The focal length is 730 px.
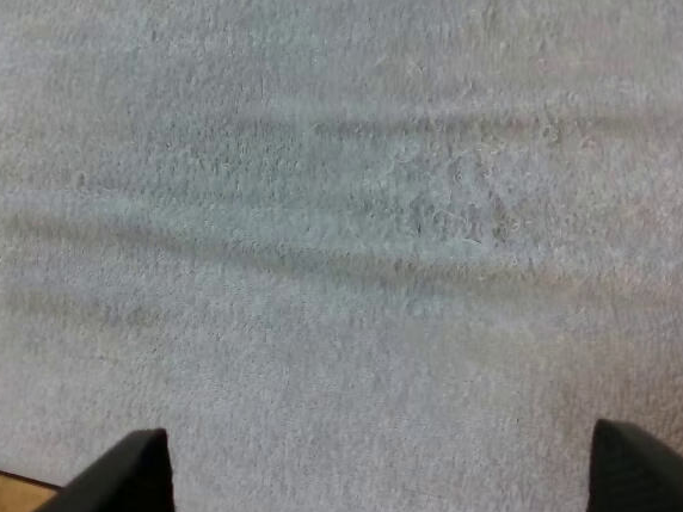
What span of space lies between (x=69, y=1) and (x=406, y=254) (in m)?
0.31

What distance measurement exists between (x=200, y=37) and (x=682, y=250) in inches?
11.68

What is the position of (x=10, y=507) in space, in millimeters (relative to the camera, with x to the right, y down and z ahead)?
(-211, 160, 465)

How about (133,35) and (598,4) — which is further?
(133,35)

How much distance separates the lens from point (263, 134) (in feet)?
1.35

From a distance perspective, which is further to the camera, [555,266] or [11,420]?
[11,420]

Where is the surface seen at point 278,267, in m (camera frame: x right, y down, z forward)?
(-0.034, 0.007, 0.396)

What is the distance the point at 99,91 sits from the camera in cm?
47.8

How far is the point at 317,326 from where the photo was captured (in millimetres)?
381

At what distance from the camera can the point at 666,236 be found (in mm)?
311

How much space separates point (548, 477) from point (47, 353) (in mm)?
317

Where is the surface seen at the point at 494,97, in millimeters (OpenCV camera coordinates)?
(74, -77, 353)

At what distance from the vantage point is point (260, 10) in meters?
0.42

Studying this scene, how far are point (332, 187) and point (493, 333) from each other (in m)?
0.12

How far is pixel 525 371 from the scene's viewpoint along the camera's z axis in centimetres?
32.9

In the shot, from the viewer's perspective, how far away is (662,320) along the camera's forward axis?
30.7 cm

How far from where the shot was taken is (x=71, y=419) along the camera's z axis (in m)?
0.45

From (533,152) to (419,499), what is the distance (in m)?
0.17

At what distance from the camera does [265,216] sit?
1.328ft

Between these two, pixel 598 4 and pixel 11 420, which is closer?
pixel 598 4

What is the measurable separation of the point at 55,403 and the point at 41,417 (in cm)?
1.4
